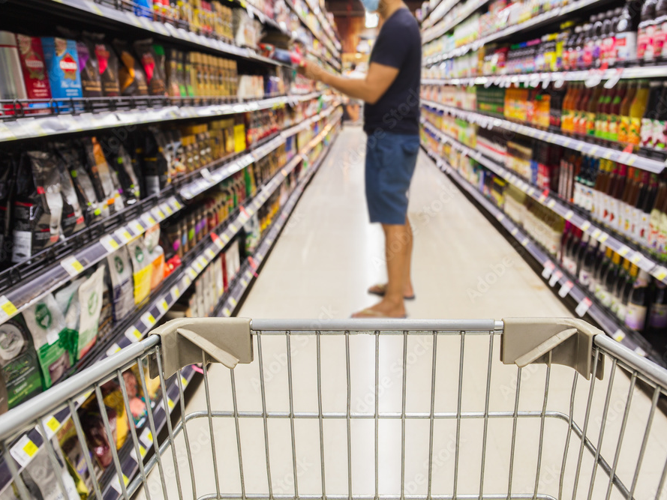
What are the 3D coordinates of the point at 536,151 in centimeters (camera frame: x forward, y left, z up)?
(385, -157, 76)

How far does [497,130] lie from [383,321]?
4.74 m

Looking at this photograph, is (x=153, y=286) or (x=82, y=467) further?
(x=153, y=286)

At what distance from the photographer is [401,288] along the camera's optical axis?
9.42 feet

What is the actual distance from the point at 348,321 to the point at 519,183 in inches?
136

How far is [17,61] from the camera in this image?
1.26 metres

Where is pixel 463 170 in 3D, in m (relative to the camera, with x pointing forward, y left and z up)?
(6.50, -1.70, 1.04)

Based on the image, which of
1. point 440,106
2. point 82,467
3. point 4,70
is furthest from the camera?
point 440,106

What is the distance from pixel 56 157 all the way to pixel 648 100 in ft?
8.27

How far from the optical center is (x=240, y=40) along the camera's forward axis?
121 inches

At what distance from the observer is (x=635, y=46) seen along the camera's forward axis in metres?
2.46

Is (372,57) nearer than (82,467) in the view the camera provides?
No

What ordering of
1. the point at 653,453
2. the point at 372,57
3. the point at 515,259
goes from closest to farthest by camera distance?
the point at 653,453 < the point at 372,57 < the point at 515,259

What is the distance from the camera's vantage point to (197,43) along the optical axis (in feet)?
7.33

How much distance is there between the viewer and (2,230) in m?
1.26

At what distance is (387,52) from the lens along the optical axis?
2555mm

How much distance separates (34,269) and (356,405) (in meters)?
1.35

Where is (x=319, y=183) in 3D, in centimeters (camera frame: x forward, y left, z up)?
(713, 20, 96)

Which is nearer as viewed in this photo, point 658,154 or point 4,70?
point 4,70

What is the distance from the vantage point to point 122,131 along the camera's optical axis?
2.12 metres

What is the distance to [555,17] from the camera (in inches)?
125

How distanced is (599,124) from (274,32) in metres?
2.87

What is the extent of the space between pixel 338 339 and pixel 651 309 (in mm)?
1525
